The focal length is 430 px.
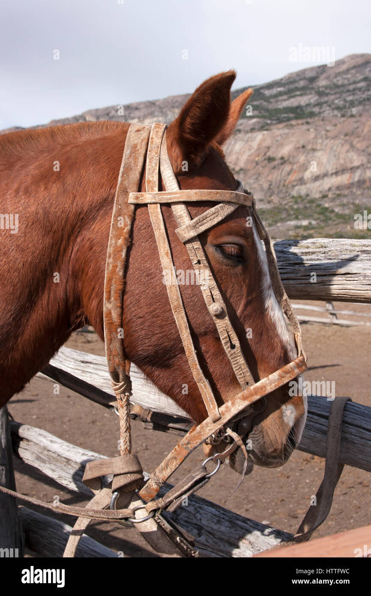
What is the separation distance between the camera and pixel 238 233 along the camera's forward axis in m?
1.72

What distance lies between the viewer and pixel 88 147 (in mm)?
1823

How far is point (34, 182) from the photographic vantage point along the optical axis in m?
1.73

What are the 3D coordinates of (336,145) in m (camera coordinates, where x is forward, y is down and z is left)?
(54.94, -19.22, -19.12)

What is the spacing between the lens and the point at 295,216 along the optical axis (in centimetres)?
4188

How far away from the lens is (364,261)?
239 centimetres

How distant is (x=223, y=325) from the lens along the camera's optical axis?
1679 millimetres

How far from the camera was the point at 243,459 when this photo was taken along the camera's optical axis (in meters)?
1.81

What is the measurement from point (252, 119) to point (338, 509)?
3204 inches

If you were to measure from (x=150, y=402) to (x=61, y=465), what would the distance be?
122cm

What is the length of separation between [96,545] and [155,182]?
9.64 feet

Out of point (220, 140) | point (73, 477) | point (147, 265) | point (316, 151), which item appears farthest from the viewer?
point (316, 151)

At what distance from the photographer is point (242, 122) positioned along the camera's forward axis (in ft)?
250

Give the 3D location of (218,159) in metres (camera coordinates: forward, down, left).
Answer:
(1.82, -0.58, -0.14)

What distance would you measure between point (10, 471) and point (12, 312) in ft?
8.25

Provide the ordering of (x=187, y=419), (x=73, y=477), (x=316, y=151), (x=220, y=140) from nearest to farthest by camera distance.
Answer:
1. (x=220, y=140)
2. (x=187, y=419)
3. (x=73, y=477)
4. (x=316, y=151)

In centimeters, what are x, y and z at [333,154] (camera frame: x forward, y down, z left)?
(5425, -1797, -1856)

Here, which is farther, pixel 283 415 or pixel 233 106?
pixel 233 106

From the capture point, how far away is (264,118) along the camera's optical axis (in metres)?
75.1

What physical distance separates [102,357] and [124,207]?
2.09 m

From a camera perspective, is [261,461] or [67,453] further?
[67,453]

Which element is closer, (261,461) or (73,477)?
(261,461)

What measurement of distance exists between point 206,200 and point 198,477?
3.70 ft
